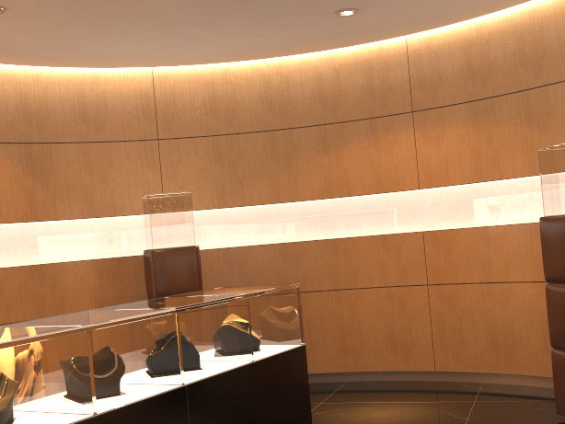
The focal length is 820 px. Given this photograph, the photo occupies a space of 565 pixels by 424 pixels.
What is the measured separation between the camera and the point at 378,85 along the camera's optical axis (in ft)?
26.4

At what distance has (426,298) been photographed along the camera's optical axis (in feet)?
25.8

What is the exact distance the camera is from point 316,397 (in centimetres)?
753

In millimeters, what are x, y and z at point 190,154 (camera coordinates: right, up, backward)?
(-941, 588, -8278)

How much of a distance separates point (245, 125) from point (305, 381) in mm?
3943

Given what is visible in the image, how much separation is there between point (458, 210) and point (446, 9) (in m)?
1.84

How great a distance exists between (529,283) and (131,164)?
12.9 ft

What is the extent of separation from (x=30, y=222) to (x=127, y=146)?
123cm

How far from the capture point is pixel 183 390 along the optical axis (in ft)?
12.6

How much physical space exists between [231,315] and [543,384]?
402 cm

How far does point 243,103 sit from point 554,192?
348cm

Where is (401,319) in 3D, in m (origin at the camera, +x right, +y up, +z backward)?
(1.16, -1.05, -7.97)

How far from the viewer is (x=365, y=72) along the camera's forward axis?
810 centimetres

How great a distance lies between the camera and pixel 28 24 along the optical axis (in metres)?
6.24

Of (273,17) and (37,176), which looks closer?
(273,17)

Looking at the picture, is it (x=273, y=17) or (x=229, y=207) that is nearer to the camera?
(x=273, y=17)

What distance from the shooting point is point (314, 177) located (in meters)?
8.25

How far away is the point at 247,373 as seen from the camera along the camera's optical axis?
436 centimetres

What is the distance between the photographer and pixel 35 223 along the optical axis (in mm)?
7615

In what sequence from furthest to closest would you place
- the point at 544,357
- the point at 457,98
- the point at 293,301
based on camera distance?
1. the point at 457,98
2. the point at 544,357
3. the point at 293,301

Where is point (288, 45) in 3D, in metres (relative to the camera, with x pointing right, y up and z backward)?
(0.05, 1.57, -7.77)

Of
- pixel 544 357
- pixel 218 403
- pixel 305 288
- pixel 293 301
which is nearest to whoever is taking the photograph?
pixel 218 403

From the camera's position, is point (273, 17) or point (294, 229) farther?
point (294, 229)
